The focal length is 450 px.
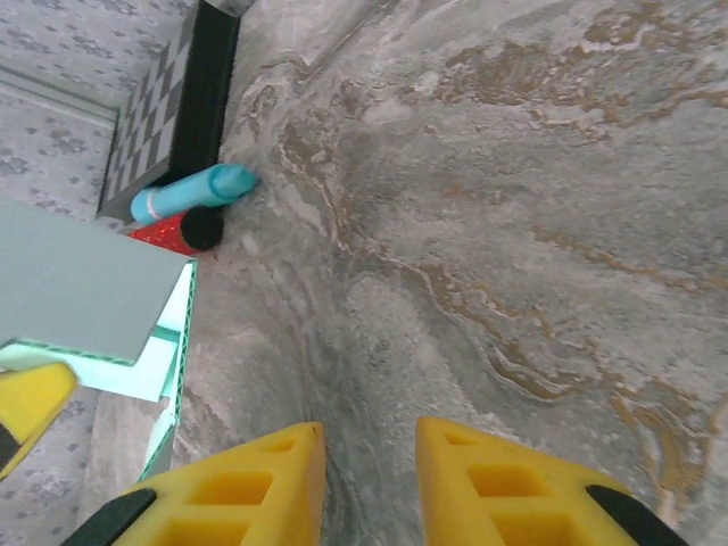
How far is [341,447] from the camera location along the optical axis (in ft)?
0.745

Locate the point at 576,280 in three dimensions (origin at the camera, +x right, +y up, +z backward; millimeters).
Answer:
(72, -2, -151)

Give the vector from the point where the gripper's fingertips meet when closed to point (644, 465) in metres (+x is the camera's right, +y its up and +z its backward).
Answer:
(0.080, -0.020, -0.034)

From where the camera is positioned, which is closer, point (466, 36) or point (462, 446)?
point (462, 446)

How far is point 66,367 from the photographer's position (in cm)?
24.3

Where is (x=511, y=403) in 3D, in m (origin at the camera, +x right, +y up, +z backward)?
(0.053, -0.047, -0.161)

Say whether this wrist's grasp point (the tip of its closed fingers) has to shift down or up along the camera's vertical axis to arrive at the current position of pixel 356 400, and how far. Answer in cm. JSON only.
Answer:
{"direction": "down", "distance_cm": 2.9}

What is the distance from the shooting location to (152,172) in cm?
45.6

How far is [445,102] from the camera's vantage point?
213 mm

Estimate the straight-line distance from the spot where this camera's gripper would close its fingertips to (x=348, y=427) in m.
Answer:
0.139

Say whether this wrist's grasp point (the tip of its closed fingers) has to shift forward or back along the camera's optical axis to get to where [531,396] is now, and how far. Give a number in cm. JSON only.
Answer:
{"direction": "forward", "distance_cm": 6.3}

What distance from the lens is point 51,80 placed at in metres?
0.655

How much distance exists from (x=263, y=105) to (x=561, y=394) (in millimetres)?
328

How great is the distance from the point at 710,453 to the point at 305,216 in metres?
0.235

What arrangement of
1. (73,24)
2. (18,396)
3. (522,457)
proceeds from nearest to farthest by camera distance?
(522,457)
(18,396)
(73,24)

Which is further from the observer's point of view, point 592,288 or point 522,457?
point 592,288

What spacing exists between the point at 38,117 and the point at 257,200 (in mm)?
539

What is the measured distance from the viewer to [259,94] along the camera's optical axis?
1.261 feet

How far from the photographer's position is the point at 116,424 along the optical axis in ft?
1.804

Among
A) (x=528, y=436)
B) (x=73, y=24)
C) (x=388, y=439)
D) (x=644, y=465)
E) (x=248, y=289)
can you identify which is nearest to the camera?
(x=644, y=465)

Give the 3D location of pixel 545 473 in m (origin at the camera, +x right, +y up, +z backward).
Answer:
(0.027, -0.030, -0.067)

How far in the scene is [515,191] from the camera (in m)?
0.175

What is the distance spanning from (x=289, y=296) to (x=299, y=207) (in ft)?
0.197

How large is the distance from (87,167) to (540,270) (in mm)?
753

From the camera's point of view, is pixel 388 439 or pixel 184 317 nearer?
pixel 388 439

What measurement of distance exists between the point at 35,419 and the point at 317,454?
0.220 meters

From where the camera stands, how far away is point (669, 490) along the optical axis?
0.122 meters
